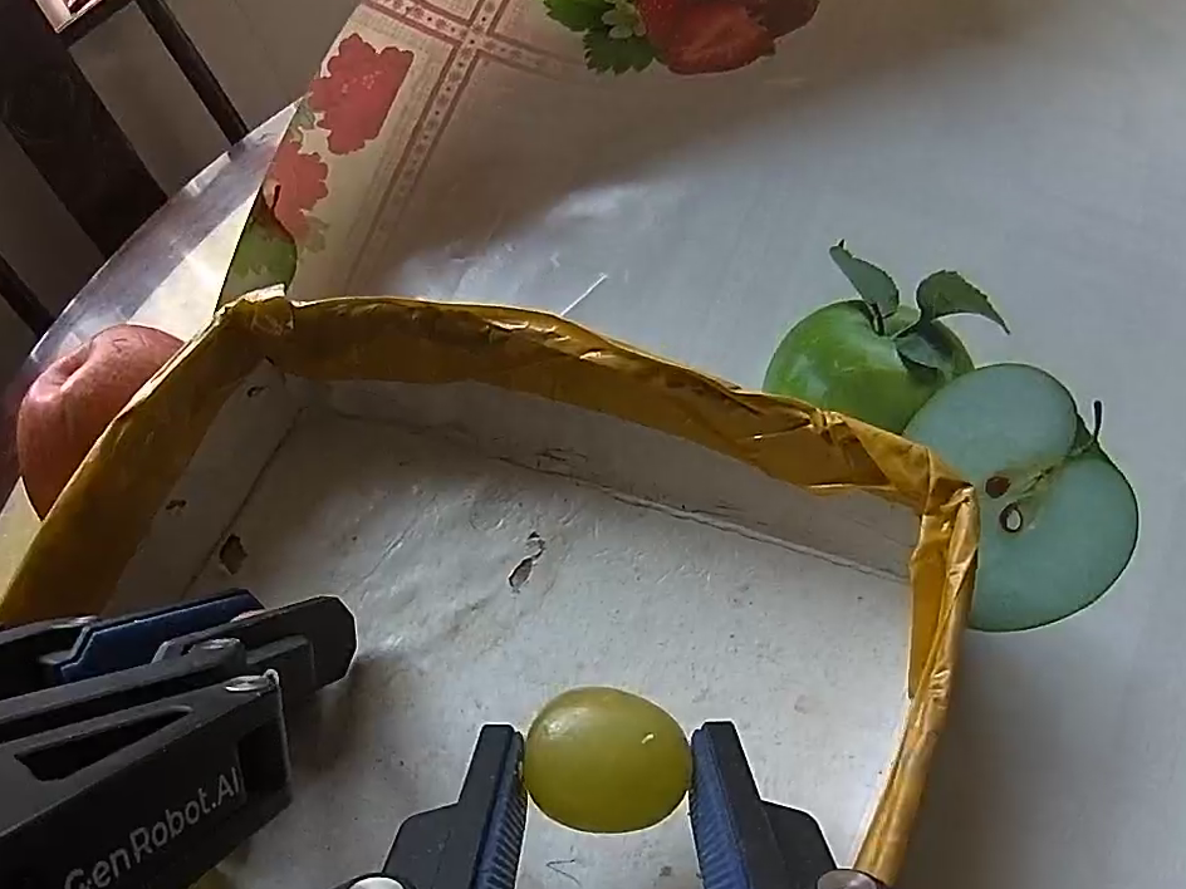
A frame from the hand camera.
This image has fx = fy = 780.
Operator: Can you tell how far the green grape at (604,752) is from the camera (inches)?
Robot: 4.2
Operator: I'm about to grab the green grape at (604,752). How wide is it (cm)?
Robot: 2.4
